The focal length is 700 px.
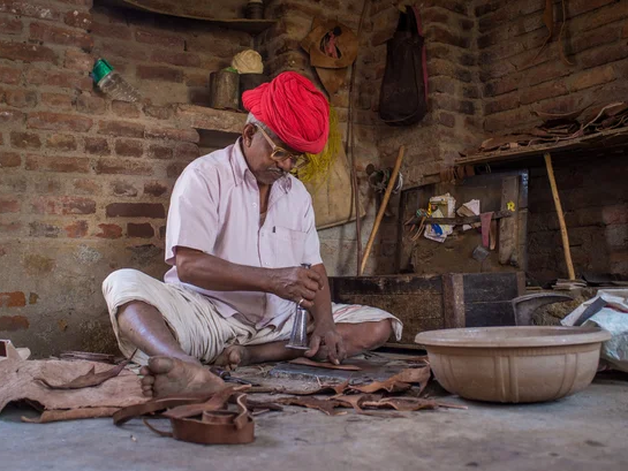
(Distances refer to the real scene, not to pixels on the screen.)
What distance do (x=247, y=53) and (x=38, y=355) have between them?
2225mm

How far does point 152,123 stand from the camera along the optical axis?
4.16 metres

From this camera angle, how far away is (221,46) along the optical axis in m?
4.80

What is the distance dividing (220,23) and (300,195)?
1.75 metres

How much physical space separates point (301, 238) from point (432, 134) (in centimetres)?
179

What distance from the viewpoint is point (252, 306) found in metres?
3.20

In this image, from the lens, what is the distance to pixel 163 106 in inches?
167

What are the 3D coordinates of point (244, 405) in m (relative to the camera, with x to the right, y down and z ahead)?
(-0.18, 0.43, 1.78)

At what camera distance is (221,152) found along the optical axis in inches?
129

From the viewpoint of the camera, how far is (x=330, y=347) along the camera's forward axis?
3056 mm

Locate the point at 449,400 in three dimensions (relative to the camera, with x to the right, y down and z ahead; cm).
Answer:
(44, 53, 225)

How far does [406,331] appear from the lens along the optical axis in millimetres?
3832

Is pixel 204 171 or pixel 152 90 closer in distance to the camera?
pixel 204 171

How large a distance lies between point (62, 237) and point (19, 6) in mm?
1242

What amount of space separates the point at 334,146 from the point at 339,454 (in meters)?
3.45

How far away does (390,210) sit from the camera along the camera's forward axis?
5105mm

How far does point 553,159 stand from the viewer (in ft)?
14.7

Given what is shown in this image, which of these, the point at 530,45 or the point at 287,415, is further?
the point at 530,45

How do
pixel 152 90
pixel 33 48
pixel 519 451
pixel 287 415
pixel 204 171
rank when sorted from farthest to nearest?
pixel 152 90 > pixel 33 48 > pixel 204 171 > pixel 287 415 > pixel 519 451

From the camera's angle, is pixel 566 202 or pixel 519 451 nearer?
pixel 519 451

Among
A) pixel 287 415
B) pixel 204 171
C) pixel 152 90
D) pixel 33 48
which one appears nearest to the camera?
pixel 287 415

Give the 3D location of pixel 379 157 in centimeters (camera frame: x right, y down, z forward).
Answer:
(49, -58, 523)

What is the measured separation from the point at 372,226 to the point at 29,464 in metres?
3.78
